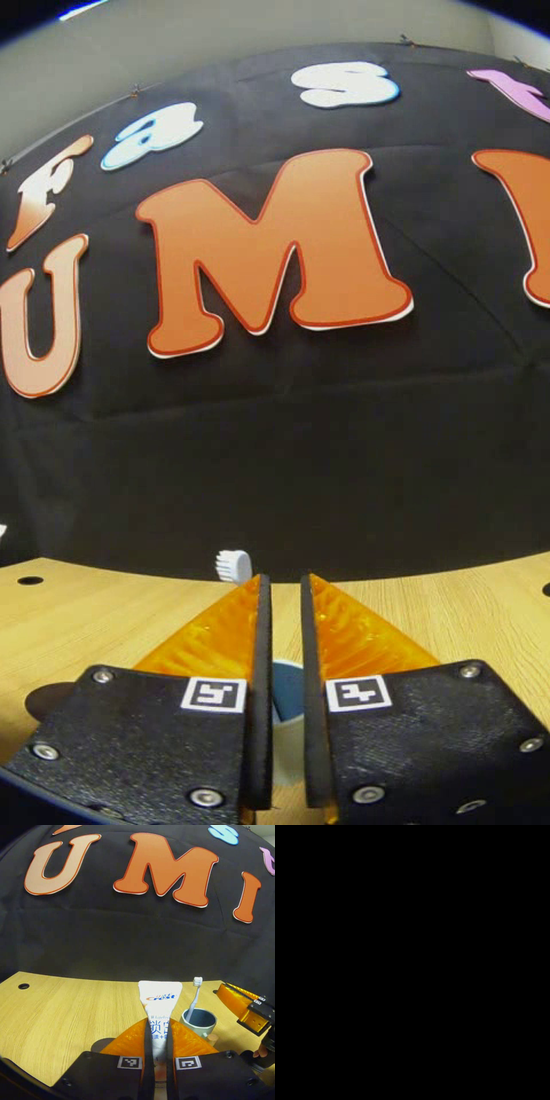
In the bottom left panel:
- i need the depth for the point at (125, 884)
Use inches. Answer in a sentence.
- From the lens, the point at (125, 884) is about 16.4 inches away.
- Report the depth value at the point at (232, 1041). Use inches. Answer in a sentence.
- The camera sees the point at (232, 1041) at a depth of 10.8 inches.
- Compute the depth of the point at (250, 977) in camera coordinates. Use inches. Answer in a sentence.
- From the viewpoint of this photo, the point at (250, 977) is 26.4 inches away.
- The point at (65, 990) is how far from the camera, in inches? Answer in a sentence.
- Relative to the camera, the point at (65, 990) sits at a depth of 19.9 inches.
